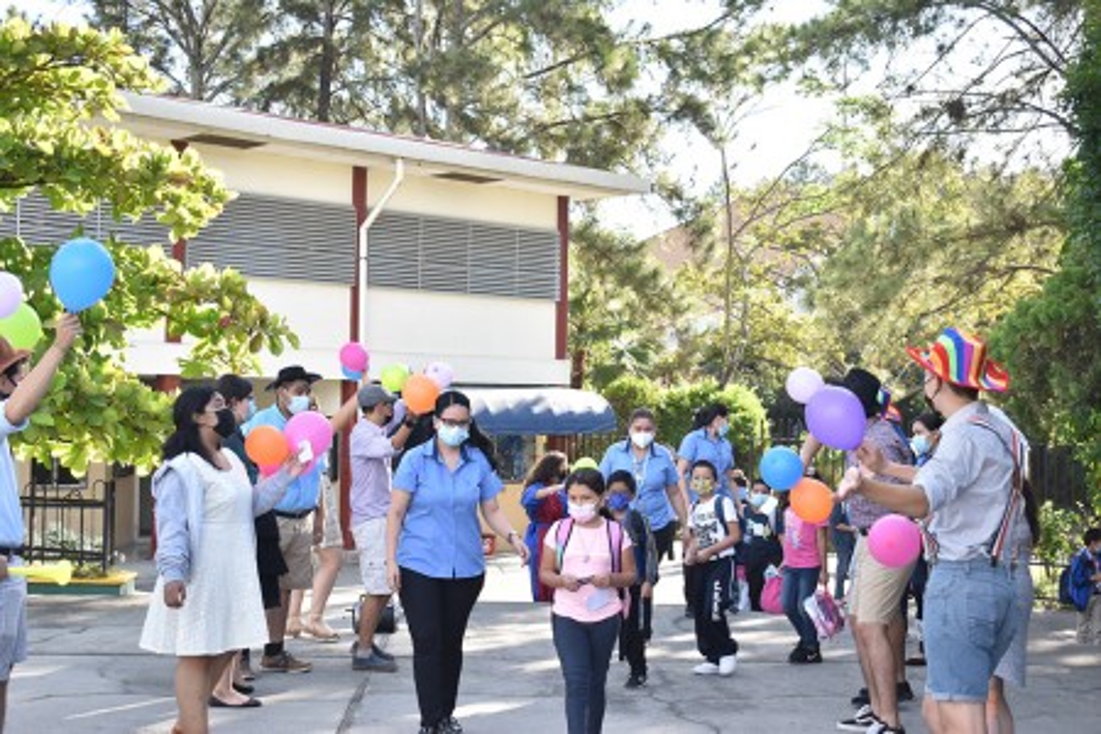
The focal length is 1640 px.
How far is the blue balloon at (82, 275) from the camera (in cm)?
627.3
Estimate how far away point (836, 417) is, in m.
6.066
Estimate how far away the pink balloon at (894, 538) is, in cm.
645.3
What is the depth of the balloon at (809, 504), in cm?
646.1
